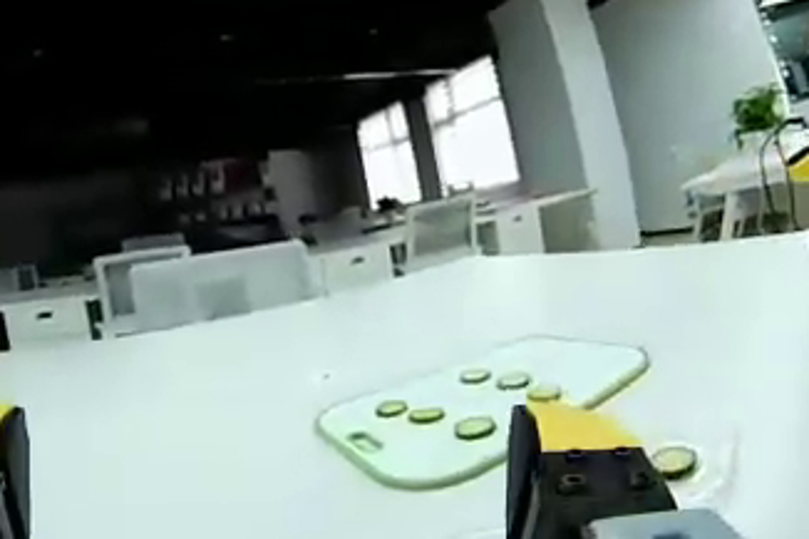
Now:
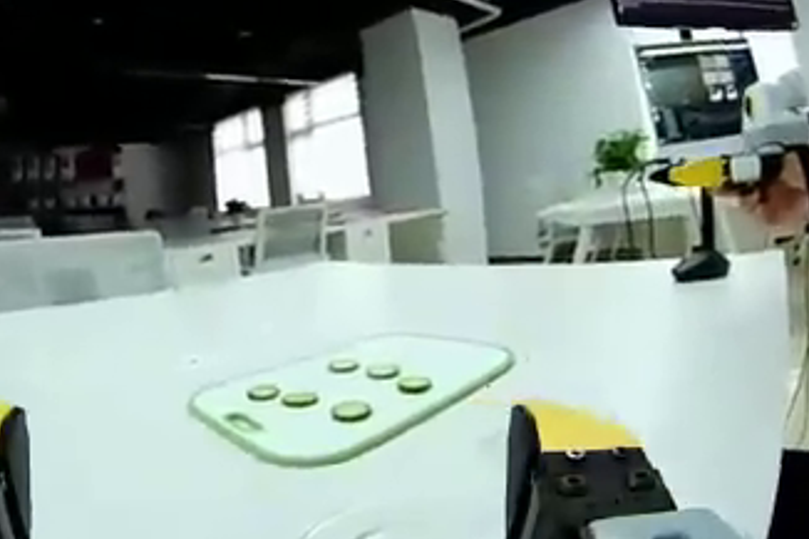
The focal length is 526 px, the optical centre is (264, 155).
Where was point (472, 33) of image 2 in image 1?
[599, 0]
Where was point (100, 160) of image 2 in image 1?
[248, 169]
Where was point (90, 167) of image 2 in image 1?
[239, 178]
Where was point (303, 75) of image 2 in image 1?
[440, 64]
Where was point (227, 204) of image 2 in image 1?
[379, 202]
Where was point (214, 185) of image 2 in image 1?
[365, 183]
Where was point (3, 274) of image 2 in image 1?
[148, 294]
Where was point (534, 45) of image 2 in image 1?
[661, 6]
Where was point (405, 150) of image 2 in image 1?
[548, 130]
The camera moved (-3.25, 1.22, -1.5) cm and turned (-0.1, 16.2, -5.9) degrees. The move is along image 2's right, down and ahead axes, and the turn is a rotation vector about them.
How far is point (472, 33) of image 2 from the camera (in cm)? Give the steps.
In image 1: (599, 0)
Lens distortion: too large to triangulate
Estimated depth ≈ 533.1 cm
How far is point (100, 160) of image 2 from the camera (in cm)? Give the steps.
In image 1: (248, 169)
Lens distortion: small
Without the rotation = (248, 169) rotated by (0.1, -16.2, 5.9) degrees = (93, 159)
Disparity in x = 93 - 100 = -7 px, too small to triangulate
Estimated depth ≈ 437.9 cm
